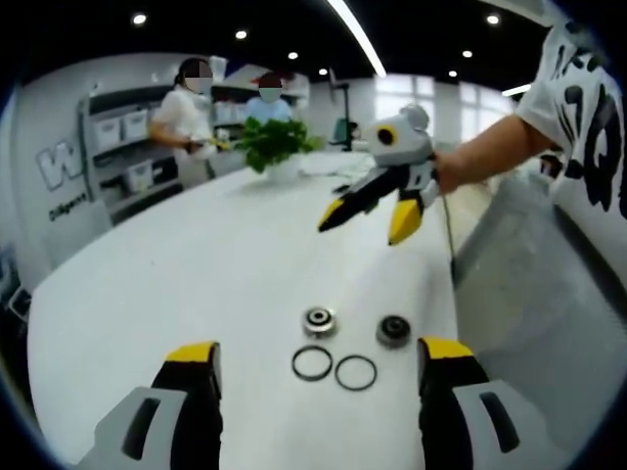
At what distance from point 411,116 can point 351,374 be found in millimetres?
305

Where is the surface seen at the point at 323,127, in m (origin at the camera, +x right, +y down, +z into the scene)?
(0.214, -2.315, 4.264)

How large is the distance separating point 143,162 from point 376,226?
2272mm

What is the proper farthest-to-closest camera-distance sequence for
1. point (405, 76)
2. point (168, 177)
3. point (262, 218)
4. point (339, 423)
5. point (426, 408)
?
1. point (405, 76)
2. point (168, 177)
3. point (262, 218)
4. point (339, 423)
5. point (426, 408)

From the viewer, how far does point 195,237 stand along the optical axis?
1.669 ft

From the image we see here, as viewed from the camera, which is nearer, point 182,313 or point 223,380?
point 223,380

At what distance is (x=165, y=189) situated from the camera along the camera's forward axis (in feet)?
6.74

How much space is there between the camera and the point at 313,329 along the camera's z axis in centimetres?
23.0

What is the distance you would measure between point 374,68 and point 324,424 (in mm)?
5163

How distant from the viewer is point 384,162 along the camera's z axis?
0.28m

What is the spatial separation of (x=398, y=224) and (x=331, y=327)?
5.52 inches

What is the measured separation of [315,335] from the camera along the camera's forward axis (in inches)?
9.29

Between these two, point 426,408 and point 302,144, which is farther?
point 302,144

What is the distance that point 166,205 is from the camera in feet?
2.75

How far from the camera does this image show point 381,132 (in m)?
0.24

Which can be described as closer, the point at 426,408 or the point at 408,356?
the point at 426,408

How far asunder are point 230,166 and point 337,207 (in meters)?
1.28

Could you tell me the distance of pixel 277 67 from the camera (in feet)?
10.77

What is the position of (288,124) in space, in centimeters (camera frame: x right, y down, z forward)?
(-9.9, -44.6, 79.2)

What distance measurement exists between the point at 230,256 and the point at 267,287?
0.13 m

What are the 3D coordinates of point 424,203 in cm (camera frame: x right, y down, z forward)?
(11.3, -3.3, 20.0)

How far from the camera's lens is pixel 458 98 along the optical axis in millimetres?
3042

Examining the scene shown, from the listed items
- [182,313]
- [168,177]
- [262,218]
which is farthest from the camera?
[168,177]
